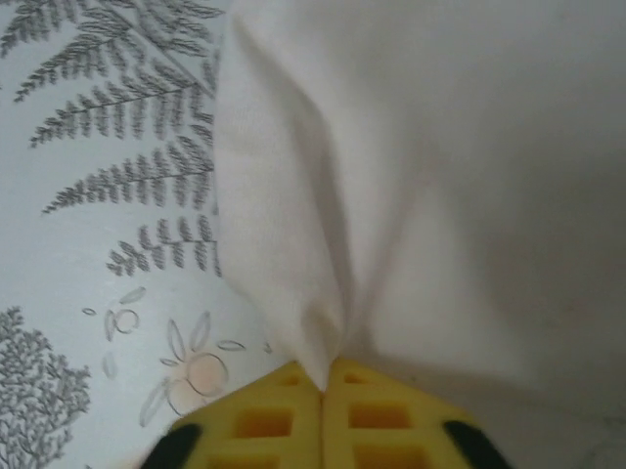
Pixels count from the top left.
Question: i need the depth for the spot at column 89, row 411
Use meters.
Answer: 0.095 meters.

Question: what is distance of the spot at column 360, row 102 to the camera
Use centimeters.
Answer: 9.9 centimeters.

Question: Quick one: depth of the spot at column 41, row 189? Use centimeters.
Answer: 9.7 centimeters.

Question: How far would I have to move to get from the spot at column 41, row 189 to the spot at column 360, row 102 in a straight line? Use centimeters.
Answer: 8.5 centimeters.

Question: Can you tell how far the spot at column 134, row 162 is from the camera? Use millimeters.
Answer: 98 millimeters.

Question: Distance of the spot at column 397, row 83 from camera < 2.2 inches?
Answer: No.

